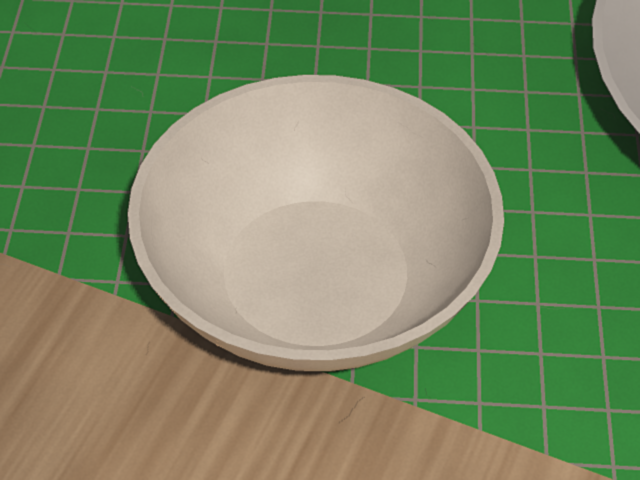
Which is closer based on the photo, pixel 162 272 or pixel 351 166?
pixel 162 272

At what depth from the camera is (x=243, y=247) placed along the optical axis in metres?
0.394

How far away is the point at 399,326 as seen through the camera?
371 mm

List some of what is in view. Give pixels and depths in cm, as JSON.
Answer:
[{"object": "bowl", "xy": [316, 221], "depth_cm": 40.1}]

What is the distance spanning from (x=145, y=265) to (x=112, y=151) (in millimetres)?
83

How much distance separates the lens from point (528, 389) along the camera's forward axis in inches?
14.53

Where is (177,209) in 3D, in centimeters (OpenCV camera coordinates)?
(-4.1, -0.9, 38.5)

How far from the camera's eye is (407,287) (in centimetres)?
38.5

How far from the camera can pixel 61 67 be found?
1.474 ft

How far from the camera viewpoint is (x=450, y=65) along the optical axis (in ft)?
1.482

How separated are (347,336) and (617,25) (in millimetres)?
146

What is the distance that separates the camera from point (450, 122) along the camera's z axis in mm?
387

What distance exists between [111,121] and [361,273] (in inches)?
4.09

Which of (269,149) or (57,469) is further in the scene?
(269,149)

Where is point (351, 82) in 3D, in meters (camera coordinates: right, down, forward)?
(0.009, -0.047, 0.397)

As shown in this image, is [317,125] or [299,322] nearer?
[299,322]

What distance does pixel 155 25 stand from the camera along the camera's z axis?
46.3cm

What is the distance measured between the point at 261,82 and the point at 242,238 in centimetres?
4.7
